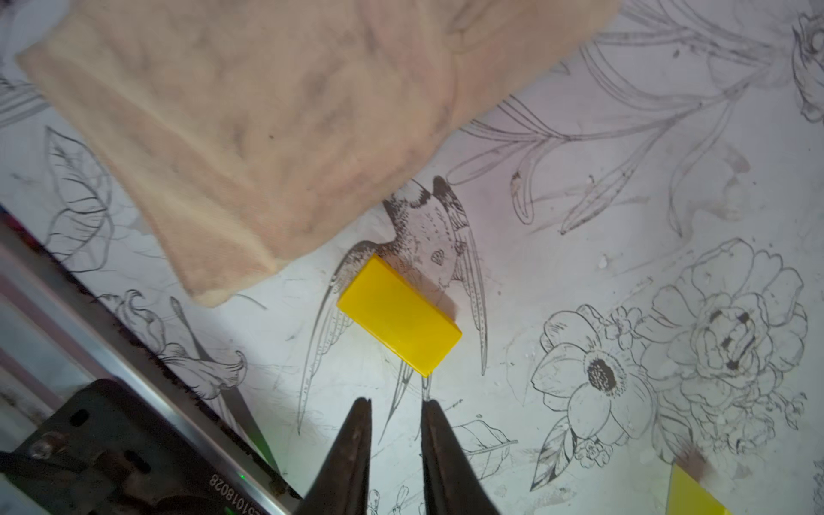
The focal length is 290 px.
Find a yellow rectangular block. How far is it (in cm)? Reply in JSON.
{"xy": [379, 301], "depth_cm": 14.3}
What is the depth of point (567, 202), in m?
0.156
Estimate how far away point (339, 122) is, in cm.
13.4
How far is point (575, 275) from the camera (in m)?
0.163
